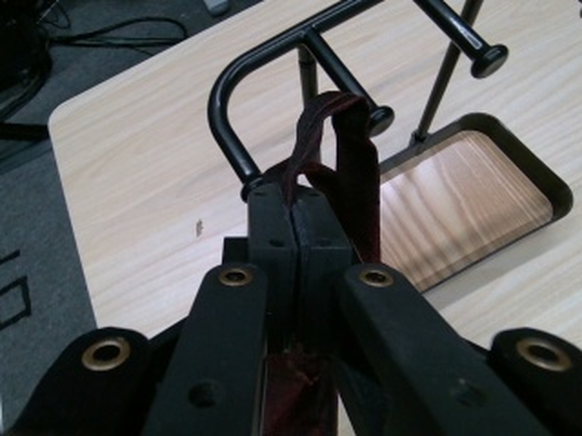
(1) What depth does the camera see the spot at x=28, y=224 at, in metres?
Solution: 1.091 metres
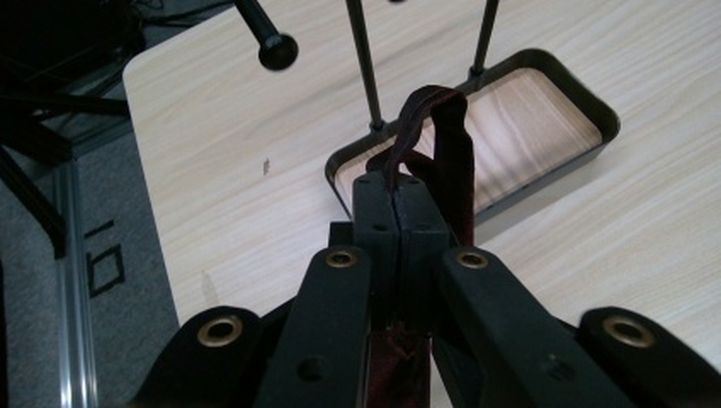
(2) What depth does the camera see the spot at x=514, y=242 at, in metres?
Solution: 0.265 metres
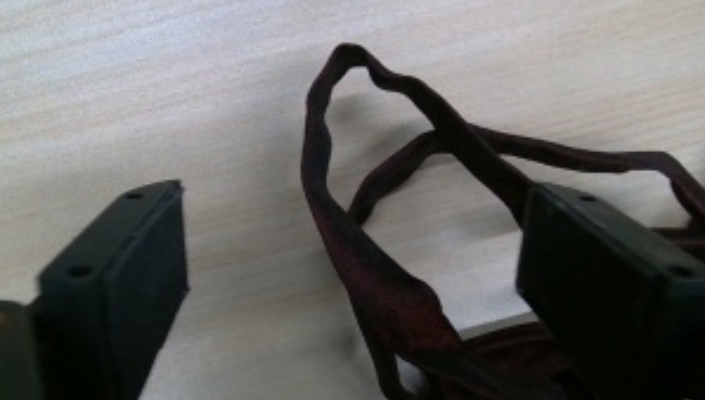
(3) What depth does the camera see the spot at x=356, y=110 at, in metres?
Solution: 0.130 metres
